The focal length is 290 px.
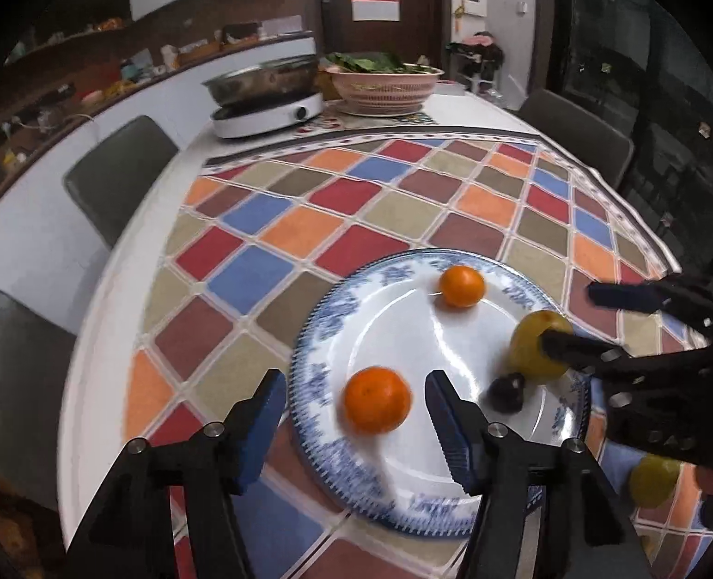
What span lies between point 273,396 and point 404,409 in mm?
75

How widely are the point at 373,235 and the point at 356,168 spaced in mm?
145

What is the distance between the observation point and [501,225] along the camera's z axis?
278mm

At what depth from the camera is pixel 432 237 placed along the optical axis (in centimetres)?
26.8

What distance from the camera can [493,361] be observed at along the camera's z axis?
7.14 inches

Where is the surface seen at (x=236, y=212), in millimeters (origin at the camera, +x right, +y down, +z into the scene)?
(-147, -96, 319)

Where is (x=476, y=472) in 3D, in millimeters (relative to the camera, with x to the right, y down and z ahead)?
(34, 50, 62)

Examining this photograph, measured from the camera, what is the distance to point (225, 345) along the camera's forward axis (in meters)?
0.205

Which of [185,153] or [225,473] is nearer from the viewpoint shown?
[225,473]

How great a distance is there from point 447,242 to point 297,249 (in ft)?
0.472

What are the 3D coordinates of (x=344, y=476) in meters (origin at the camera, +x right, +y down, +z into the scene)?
(-0.007, 0.104, 0.134)

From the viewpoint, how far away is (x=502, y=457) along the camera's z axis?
0.062 m

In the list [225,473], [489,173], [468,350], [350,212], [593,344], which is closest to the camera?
[225,473]

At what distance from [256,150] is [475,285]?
0.435 meters

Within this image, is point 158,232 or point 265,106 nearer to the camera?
point 158,232

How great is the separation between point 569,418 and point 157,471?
223 mm

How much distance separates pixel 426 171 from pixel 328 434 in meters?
0.335

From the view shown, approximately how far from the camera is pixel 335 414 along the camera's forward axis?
0.531ft

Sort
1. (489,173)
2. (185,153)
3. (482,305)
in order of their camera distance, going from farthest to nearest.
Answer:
(185,153), (489,173), (482,305)

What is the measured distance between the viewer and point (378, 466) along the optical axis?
141 mm

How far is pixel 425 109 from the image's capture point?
564mm

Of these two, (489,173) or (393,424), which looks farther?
(489,173)

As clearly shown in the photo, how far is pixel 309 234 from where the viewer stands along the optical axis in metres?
0.280
